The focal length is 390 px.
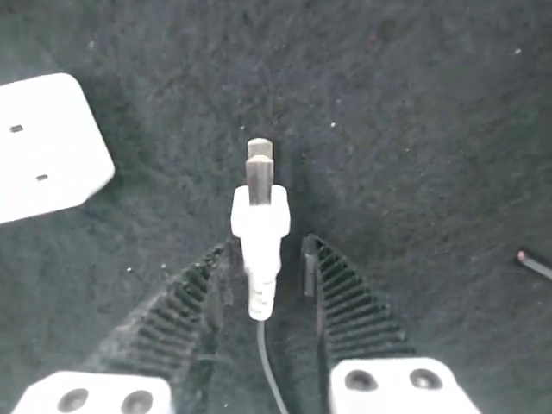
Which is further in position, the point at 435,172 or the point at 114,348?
the point at 435,172

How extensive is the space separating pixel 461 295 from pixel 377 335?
0.191ft

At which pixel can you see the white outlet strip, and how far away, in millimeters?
[43,147], 94 millimeters

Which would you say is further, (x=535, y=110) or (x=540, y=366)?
(x=540, y=366)

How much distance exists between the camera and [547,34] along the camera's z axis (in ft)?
0.316

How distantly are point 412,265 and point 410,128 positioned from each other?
0.045 m

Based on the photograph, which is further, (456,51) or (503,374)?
(503,374)

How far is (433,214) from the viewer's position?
0.386 ft

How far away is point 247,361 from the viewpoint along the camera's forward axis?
14.4 centimetres

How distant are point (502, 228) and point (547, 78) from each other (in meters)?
0.044

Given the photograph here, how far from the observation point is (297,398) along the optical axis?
0.152m

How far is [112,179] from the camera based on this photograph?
115 millimetres

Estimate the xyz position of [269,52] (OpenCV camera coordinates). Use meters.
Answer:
(0.000, -0.038, 0.099)

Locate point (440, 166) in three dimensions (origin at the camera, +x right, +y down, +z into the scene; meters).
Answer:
(0.048, -0.010, 0.111)

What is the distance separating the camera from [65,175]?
9.7 centimetres

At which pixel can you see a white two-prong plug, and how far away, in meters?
(260, 216), 0.102 meters

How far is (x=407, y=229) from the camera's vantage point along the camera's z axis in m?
0.120

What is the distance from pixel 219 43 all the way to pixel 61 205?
57mm

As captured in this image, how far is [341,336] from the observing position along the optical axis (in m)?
0.086
